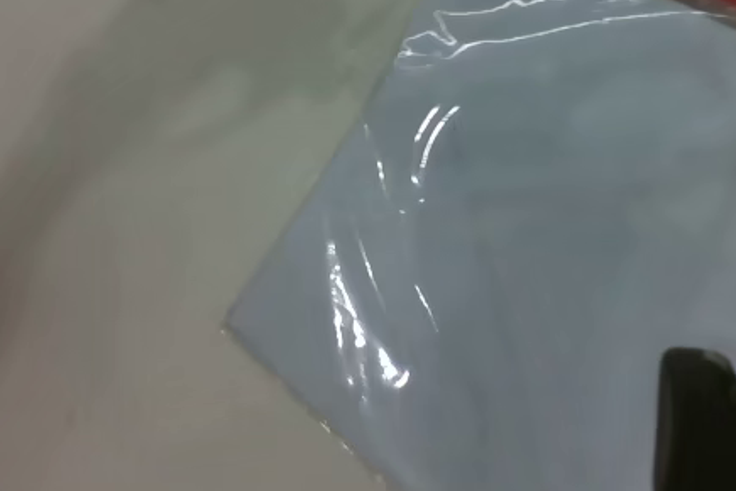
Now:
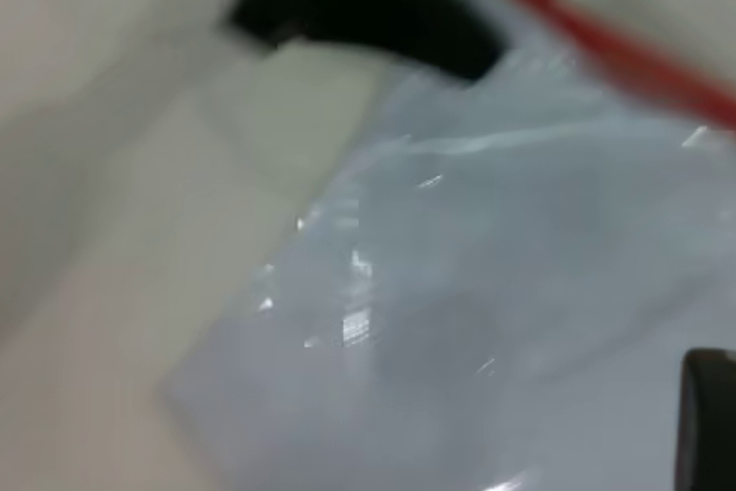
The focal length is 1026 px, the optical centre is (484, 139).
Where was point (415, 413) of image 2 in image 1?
[467, 290]
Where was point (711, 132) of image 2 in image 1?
[718, 15]
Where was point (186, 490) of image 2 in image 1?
[264, 383]
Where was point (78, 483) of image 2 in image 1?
[163, 390]
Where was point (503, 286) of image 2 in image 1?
[538, 169]
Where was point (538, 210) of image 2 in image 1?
[564, 98]
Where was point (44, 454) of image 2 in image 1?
[129, 369]
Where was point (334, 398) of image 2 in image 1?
[391, 286]
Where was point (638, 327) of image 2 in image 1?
[665, 189]
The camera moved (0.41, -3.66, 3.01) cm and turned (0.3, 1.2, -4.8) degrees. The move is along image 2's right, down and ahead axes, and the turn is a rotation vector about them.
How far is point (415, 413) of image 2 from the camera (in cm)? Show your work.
Same point in image 1: (467, 290)
Lens distortion: small
Corrected for the turn = (467, 290) rotated by (-0.3, -1.2, 4.8) degrees = (433, 293)
Disparity in y = 293 - 413 = -120 px
Pixels from centre = 293 - 139 = 154 px
Depth = (focal length * move down - pixels from centre * move ahead) / disparity = (1026 * (-3.66) - 154 * 3.01) / (-120) = (-3755.16 - 463.54) / (-120) = -4218.7 / (-120) = 35.2 cm
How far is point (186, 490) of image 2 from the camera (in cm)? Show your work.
Same point in image 1: (264, 383)
Lens distortion: small
Corrected for the turn = (264, 383) rotated by (-0.3, -1.2, 4.8) degrees = (221, 370)
Disparity in y = 370 - 490 = -120 px
Pixels from centre = 370 - 139 = 231 px
Depth = (focal length * move down - pixels from centre * move ahead) / disparity = (1026 * (-3.66) - 231 * 3.01) / (-120) = (-3755.16 - 695.31) / (-120) = -4450.47 / (-120) = 37.1 cm
